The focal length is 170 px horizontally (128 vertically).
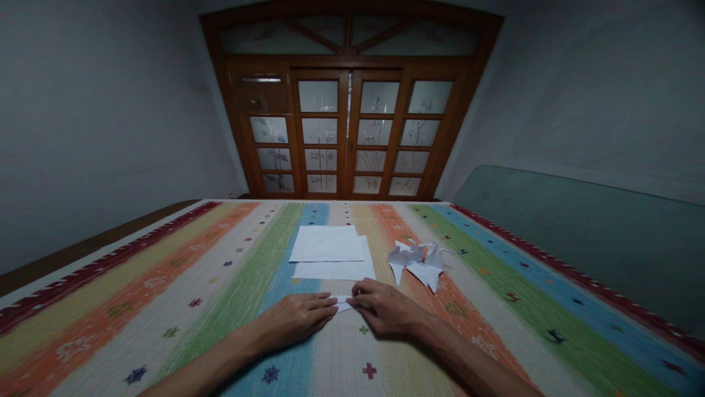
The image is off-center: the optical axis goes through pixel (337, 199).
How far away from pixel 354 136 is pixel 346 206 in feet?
5.231

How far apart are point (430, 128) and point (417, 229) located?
1.957 m

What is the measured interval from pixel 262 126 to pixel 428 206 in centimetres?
209.7

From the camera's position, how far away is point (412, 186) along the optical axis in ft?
8.170

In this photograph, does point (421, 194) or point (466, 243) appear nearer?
point (466, 243)

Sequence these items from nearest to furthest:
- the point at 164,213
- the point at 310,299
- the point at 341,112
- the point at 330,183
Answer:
the point at 310,299
the point at 164,213
the point at 341,112
the point at 330,183

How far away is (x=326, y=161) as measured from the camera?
221.8 cm

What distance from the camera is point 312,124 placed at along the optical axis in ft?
6.429

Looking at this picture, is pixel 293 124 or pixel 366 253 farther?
pixel 293 124

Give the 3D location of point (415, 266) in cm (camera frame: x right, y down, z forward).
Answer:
(21.2, 24.1, 46.7)

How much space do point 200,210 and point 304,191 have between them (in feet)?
5.870

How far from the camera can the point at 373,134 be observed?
200.3 cm

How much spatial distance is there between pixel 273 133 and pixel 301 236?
1.970 m

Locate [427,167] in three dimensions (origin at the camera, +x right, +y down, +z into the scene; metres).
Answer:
(1.223, -0.570, 2.328)

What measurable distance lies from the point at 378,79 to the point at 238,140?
177.4 cm

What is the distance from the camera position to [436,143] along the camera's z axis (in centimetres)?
207.9

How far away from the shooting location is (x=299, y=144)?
2090mm

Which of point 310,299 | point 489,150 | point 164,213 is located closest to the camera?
point 310,299

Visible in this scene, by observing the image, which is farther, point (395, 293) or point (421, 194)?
point (421, 194)

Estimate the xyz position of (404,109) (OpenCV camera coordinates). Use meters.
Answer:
(0.713, -1.266, 1.810)

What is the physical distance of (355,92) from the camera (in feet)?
5.759

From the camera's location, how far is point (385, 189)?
2.438m

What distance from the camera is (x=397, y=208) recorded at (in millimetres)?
858
